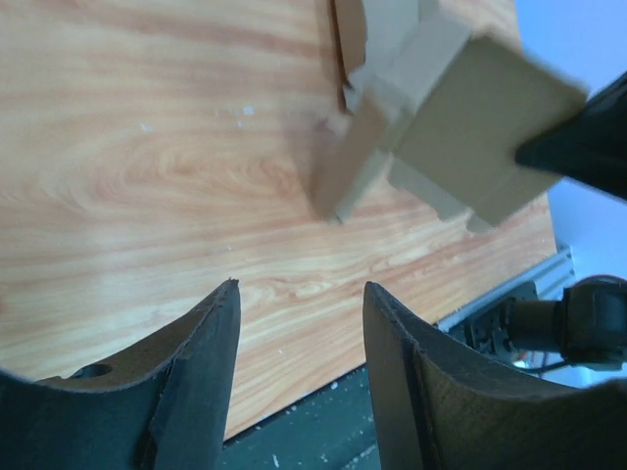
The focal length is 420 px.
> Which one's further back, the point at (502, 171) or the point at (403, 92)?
the point at (502, 171)
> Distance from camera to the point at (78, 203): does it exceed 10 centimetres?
yes
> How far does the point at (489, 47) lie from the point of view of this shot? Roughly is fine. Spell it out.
twenty-four centimetres
